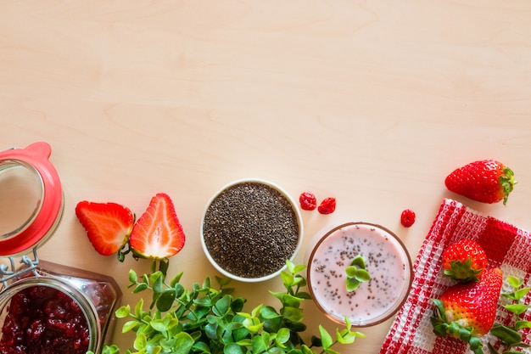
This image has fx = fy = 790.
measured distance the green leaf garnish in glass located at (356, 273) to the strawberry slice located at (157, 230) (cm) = 15.2
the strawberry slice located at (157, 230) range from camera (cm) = 58.2
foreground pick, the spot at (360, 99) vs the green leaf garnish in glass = green leaf garnish in glass
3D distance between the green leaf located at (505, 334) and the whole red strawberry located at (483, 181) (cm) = 11.4
